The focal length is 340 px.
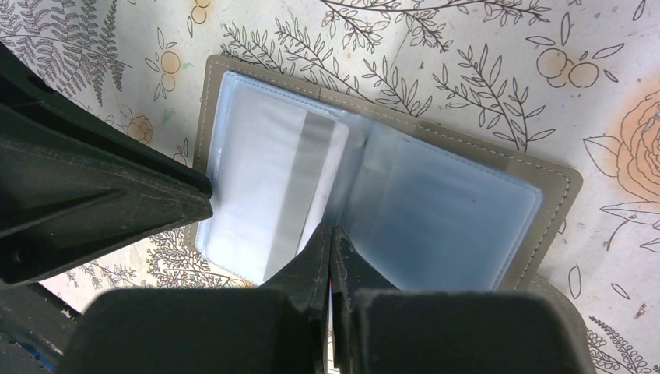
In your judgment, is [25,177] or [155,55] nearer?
[25,177]

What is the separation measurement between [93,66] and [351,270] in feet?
0.651

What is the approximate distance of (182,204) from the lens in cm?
14.7

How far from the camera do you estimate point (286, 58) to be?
148 mm

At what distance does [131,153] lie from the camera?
0.147 meters

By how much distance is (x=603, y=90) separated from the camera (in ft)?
0.358

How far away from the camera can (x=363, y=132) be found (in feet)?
0.446

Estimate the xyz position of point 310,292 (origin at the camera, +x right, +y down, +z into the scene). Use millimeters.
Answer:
(-5, 23, 76)

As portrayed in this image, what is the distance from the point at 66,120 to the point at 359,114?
4.67 inches

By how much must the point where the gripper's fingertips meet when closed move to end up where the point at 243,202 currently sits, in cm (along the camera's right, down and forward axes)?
(-4.1, -1.3, 0.8)

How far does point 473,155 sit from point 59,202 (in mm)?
161

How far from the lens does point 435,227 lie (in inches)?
5.07

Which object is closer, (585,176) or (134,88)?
(585,176)

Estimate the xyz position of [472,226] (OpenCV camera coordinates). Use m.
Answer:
(0.051, 0.013, 0.124)

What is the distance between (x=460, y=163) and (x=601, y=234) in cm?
5.5

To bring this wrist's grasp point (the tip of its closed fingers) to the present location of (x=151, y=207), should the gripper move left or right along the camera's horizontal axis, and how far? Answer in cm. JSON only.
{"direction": "left", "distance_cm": 7.7}

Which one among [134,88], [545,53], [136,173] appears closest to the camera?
[545,53]

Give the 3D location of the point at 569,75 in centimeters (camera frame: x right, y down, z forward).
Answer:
(7.9, -3.9, 11.2)

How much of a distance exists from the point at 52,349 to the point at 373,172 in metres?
0.309

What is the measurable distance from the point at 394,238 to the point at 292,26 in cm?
10.0

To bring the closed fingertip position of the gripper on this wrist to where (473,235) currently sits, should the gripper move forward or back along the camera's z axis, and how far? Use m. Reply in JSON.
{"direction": "back", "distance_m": 0.025}

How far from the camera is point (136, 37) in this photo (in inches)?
6.94

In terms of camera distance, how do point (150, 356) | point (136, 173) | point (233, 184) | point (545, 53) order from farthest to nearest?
point (233, 184), point (136, 173), point (545, 53), point (150, 356)

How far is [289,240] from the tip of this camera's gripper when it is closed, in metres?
0.020

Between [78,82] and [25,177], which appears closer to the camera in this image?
[25,177]

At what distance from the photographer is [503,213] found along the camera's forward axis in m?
0.120

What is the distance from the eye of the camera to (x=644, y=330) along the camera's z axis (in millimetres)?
118
